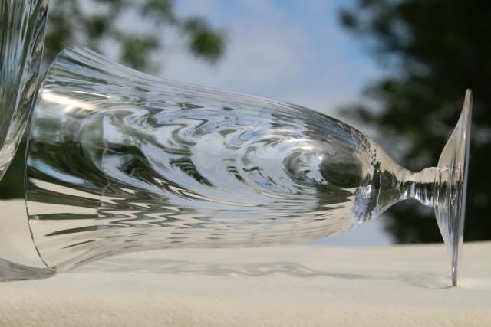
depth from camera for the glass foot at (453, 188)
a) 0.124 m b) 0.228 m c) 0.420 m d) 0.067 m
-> c)
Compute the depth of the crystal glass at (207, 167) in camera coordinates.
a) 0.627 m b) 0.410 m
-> b)
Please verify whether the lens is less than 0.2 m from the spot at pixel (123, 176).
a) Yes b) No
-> b)
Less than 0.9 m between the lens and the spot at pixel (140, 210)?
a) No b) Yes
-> b)
